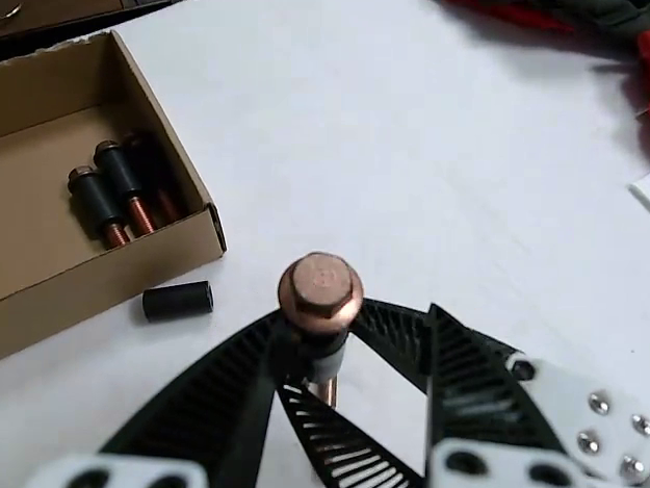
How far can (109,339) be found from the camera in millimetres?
257

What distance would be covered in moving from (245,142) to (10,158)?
0.16 meters

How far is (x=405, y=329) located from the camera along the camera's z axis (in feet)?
0.51

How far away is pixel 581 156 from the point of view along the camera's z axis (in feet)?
1.13

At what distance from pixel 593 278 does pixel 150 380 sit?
26.9 cm

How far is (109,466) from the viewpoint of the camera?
2.83 inches

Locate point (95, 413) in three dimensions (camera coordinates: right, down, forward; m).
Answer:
(-0.116, 0.085, 0.238)

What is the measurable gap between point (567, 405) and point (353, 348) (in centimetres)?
14.7

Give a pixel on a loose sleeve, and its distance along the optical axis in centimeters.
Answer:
(177, 302), 26.1 centimeters

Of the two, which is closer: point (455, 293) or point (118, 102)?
point (455, 293)

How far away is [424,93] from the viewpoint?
37.3 centimetres

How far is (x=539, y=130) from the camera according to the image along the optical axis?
35.7 cm

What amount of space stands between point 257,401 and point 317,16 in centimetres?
39.8

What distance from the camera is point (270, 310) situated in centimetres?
27.2

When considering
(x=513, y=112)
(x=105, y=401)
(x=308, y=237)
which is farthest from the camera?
(x=513, y=112)

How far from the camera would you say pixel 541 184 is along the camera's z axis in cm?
33.0

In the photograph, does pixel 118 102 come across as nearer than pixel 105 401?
No

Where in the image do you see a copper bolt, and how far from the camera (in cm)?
[321, 286], 11.3 cm

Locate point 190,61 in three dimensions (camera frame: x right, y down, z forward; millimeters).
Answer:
(-109, -148, 383)
